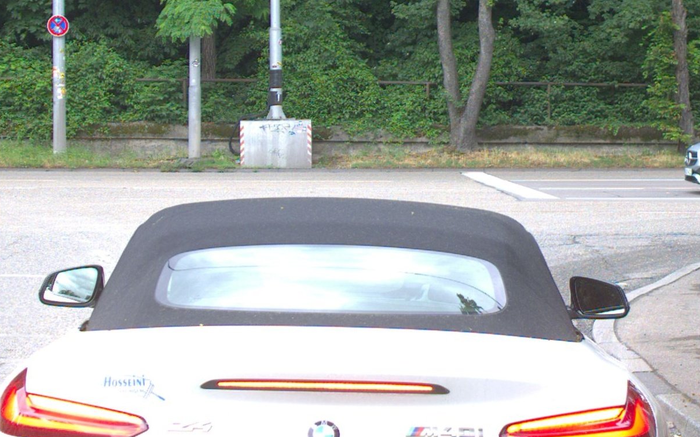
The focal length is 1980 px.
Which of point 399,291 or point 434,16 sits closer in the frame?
point 399,291

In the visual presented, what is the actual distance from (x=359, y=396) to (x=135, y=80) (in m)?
36.7

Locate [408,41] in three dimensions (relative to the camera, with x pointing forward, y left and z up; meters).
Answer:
(42.72, -1.27, 3.79)

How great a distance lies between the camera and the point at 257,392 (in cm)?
466

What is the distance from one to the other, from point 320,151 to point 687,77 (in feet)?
24.8

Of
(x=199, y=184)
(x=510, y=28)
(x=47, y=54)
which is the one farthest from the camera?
(x=47, y=54)

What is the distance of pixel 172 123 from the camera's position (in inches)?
1607

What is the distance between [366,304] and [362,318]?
0.58 meters

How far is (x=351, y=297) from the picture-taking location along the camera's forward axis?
475 centimetres

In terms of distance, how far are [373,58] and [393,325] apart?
36.9 metres

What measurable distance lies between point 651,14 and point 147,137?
1056 centimetres

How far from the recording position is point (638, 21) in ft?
132

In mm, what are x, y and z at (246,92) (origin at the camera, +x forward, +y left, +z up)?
(42129, 2195, 2674)

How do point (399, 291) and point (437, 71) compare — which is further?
point (437, 71)

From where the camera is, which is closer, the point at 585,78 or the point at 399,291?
the point at 399,291

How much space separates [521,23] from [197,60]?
299 inches

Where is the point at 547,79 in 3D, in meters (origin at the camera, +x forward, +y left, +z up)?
(42.09, -4.20, 2.94)

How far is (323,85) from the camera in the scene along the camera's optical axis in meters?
41.1

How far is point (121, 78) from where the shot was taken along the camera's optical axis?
41.0 meters

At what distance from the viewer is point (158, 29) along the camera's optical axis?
1683 inches

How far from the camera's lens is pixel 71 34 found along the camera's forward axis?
3924 cm

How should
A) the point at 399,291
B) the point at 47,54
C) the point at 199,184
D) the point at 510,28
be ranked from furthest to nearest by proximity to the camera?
1. the point at 47,54
2. the point at 510,28
3. the point at 199,184
4. the point at 399,291

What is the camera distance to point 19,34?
4343cm
